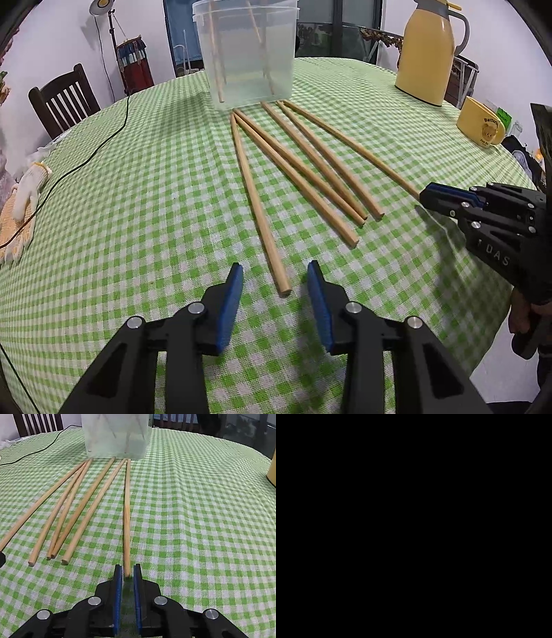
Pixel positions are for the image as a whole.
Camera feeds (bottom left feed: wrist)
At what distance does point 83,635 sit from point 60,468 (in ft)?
1.019

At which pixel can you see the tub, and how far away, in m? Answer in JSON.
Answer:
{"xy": [115, 414], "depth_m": 0.250}

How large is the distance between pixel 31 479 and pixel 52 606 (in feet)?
0.826

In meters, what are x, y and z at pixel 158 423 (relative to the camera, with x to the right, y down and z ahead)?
(0.409, -1.890, 2.615)

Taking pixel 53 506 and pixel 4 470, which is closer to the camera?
pixel 53 506

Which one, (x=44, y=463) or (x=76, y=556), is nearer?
(x=76, y=556)

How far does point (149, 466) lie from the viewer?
11.38 inches

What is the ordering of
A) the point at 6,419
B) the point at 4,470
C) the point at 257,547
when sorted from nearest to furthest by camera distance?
the point at 257,547 < the point at 4,470 < the point at 6,419

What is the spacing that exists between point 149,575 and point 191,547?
53 millimetres

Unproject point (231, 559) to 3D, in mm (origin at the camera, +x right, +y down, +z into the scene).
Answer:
(95, 34, 147)

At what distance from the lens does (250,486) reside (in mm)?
268

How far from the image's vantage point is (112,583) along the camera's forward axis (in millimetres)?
94

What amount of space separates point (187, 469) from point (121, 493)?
14.9 centimetres

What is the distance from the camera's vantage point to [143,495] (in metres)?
0.220

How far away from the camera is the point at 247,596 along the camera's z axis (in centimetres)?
11.7

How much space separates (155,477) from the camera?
25.9cm

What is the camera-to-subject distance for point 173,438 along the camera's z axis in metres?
0.463

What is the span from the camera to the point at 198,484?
24.8cm
